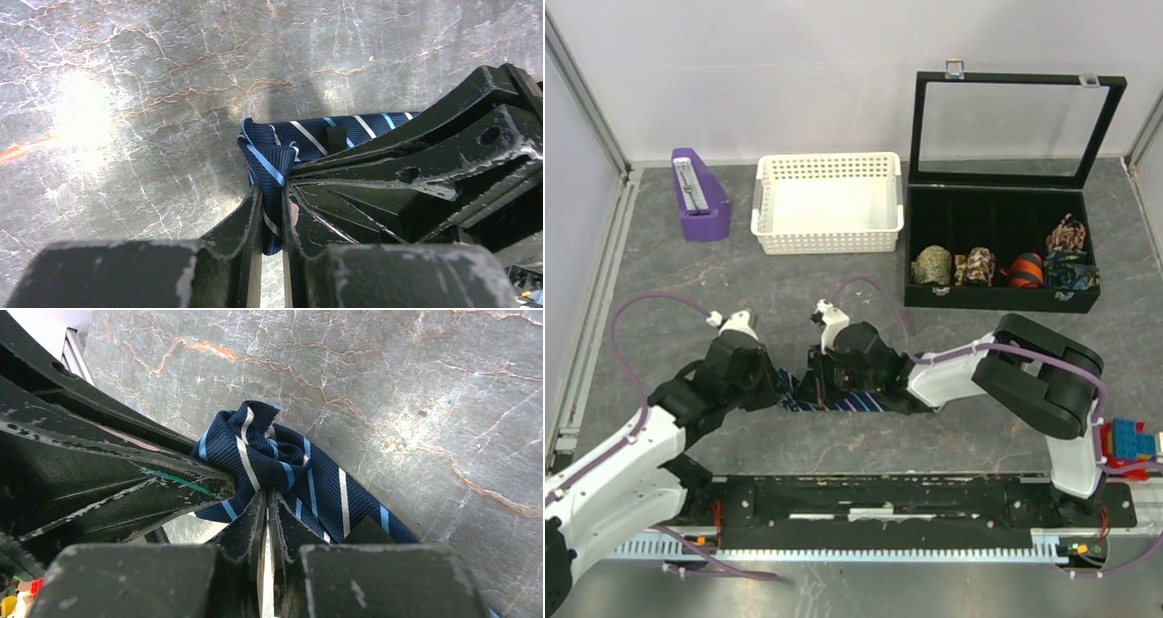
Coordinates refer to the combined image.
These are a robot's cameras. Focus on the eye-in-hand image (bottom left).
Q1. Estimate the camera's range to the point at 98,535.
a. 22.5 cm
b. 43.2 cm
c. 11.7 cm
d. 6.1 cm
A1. c

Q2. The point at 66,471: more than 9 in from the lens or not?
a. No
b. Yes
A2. a

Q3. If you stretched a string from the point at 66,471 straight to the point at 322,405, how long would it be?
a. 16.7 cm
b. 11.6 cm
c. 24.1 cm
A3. b

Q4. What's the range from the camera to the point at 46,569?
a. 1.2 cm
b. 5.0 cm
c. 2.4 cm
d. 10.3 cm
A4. d

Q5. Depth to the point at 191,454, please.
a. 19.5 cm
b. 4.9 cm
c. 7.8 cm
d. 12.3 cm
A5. d

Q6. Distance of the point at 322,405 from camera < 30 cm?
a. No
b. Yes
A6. b

